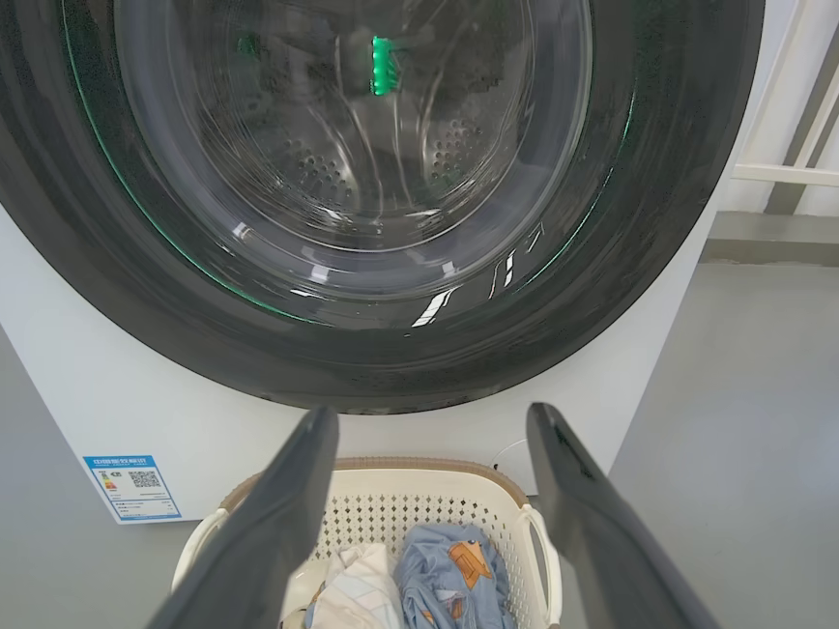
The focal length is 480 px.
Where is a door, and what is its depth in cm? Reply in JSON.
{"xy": [349, 367], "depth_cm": 38.3}
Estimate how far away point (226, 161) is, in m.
0.350
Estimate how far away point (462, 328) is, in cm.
37.7
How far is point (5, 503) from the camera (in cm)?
54.4
